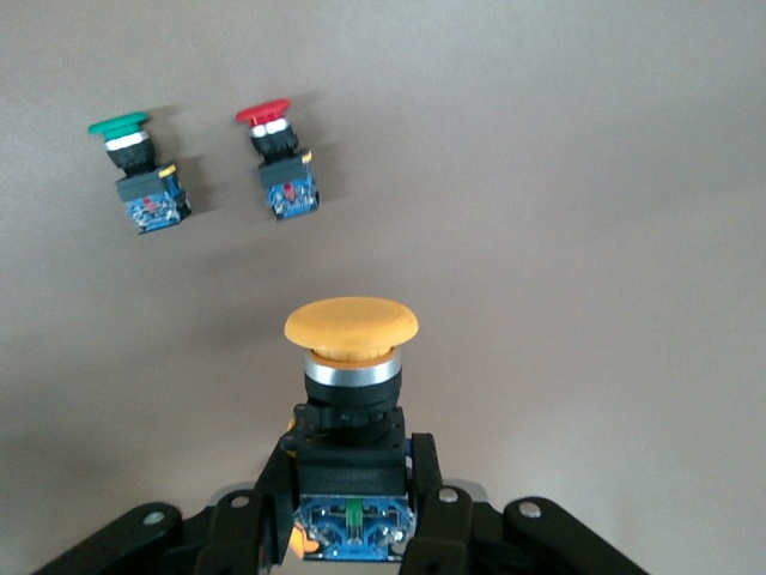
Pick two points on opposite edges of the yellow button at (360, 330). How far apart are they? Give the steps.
Physical size ≈ 3.9 cm
Edges: (285, 330), (417, 330)
Size in the image = 417 − 285 = 132 px
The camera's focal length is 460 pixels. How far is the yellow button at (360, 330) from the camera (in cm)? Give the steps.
Distance = focal length × physical size / size in the image = 460 × 3.9 / 132 = 13.6 cm
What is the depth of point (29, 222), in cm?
35.3
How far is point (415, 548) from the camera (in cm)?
9.1
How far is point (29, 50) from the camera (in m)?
0.307
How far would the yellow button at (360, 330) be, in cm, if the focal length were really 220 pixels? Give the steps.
Distance = focal length × physical size / size in the image = 220 × 3.9 / 132 = 6.5 cm
